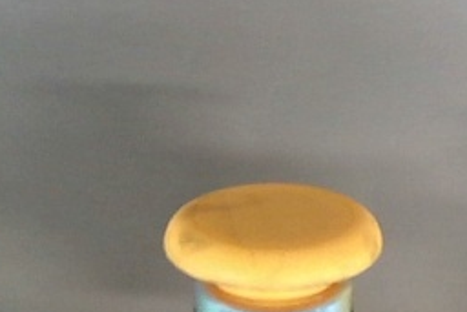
### Check whether the width of the yellow cap is under 80 millimeters.
yes

### the depth at the yellow cap, in millimetres? Digits only.
124

